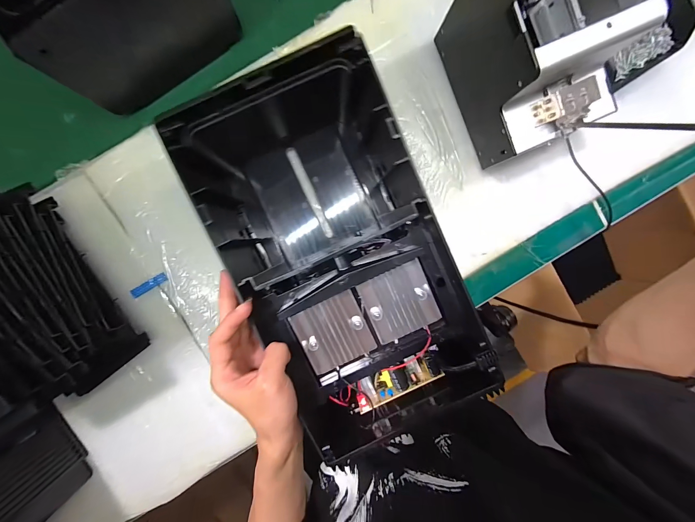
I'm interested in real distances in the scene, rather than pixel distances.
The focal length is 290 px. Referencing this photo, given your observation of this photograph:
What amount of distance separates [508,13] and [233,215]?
0.341 meters

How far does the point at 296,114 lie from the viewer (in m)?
0.370

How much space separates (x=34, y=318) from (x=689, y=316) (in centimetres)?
57.1

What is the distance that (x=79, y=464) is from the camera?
0.382m

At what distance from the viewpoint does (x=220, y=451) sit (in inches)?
16.71

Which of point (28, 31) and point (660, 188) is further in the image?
point (660, 188)

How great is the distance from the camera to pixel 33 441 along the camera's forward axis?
35.5 cm

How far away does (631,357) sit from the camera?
28.6 centimetres

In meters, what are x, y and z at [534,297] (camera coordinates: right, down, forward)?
(0.506, 0.097, 0.790)

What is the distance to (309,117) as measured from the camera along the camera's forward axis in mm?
371

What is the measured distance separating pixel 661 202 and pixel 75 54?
1.255m

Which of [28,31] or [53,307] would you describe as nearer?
[28,31]

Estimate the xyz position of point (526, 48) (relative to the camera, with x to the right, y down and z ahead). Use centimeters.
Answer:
(15.9, -18.8, 25.9)

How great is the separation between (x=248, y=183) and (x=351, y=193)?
134 mm

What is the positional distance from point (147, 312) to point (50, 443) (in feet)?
0.652

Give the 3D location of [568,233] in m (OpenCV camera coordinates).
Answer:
(0.319, -0.039, 0.421)

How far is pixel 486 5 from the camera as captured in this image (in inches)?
10.90

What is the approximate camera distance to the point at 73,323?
12.50 inches

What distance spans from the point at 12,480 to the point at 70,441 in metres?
0.069

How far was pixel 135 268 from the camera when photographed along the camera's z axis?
0.377 meters

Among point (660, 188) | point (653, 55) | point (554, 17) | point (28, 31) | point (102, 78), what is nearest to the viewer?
point (28, 31)

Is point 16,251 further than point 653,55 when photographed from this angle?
No

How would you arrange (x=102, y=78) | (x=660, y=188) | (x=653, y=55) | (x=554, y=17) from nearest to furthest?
(x=554, y=17) → (x=102, y=78) → (x=653, y=55) → (x=660, y=188)
